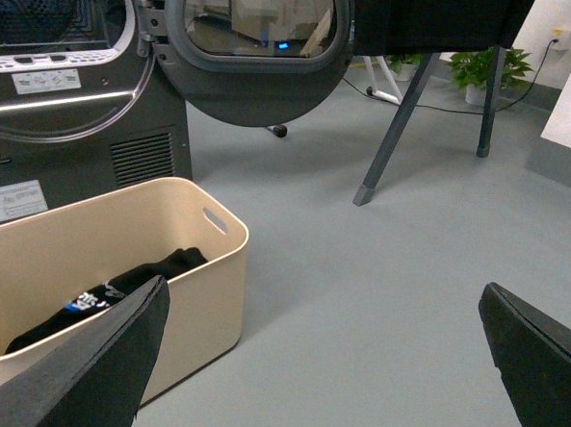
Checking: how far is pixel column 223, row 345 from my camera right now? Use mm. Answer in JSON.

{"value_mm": 662}

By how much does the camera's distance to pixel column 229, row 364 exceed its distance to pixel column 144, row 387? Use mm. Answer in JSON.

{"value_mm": 583}

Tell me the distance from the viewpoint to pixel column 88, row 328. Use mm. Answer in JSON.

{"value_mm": 77}

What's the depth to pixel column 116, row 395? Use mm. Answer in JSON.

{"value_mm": 76}

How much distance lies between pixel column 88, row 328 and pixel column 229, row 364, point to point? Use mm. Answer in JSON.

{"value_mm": 643}

